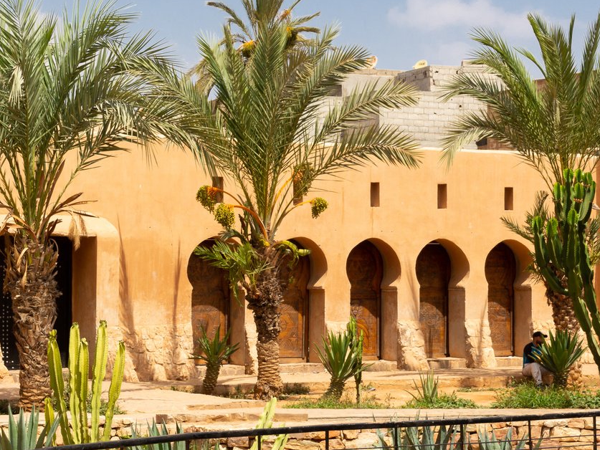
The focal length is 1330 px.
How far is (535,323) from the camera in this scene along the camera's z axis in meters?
27.7

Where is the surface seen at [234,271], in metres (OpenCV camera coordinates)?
(-1.01, 0.72, 20.57)

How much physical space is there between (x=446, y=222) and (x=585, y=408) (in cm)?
829

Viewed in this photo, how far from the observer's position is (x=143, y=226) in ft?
76.3

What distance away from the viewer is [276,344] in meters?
20.5

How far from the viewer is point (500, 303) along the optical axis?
28.3 meters

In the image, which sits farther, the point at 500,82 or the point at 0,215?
the point at 500,82

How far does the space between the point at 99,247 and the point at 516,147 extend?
743 cm

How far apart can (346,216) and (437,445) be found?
11865 millimetres

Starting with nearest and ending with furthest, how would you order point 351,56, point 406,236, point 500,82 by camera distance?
1. point 351,56
2. point 406,236
3. point 500,82

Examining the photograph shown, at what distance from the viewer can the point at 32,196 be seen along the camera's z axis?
55.4 ft

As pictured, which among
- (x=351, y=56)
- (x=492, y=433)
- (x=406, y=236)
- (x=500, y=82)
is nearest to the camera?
(x=492, y=433)

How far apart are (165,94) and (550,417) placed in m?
8.41

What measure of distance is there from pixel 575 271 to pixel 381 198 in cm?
664

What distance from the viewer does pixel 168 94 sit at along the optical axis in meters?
19.4

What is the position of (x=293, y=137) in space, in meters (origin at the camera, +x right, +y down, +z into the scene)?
(-0.10, -1.31, 20.03)

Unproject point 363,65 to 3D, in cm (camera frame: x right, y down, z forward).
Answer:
(94, -238, 1986)

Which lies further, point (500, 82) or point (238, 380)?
point (500, 82)

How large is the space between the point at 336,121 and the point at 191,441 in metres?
8.14

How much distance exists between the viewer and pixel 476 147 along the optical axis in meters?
37.6

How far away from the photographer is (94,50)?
17.0 metres

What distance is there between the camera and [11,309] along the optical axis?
2293 cm

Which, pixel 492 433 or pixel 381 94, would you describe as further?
pixel 381 94
